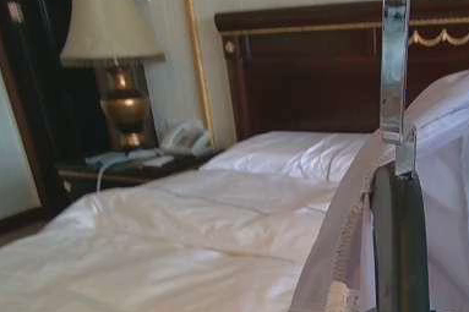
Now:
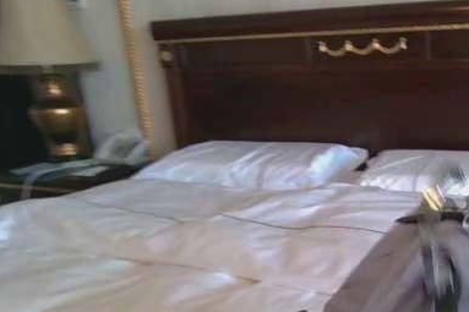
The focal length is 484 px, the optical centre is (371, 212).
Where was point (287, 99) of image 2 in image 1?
[350, 91]
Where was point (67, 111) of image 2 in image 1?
[134, 102]
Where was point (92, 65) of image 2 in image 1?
[158, 57]
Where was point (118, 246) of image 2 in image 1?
[206, 237]
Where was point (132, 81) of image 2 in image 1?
[195, 72]
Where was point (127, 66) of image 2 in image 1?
[190, 58]
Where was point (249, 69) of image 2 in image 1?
[313, 60]
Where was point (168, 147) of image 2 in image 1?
[229, 138]
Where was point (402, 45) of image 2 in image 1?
out of view
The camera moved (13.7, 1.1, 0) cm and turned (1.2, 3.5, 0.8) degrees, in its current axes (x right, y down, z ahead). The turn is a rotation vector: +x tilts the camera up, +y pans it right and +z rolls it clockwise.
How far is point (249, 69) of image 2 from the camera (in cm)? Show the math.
In image 1: (313, 60)
Lens distortion: small
With the camera's turn undone = (313, 60) rotated by (-1.2, -3.5, -0.8) degrees = (281, 71)
Disparity in x = 281 - 249 = 32 px
Pixels from centre = 281 - 371 = -90 px
Depth = (focal length · move right - pixels from centre · move ahead) / disparity = (484 · 13.7 - (-90) · 0) / 32 = (6630.8 - 0) / 32 = 6630.8 / 32 = 207.2 cm
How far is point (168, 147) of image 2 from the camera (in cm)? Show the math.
In image 1: (229, 138)
Lens distortion: small
With the camera's turn undone = (229, 138) rotated by (-1.2, -3.5, -0.8) degrees = (196, 149)
Disparity in x = 196 - 168 = 28 px
Pixels from centre = 196 - 371 = -175 px
Depth = (focal length · move right - pixels from centre · move ahead) / disparity = (484 · 13.7 - (-175) · 0) / 28 = (6630.8 - 0) / 28 = 6630.8 / 28 = 236.8 cm
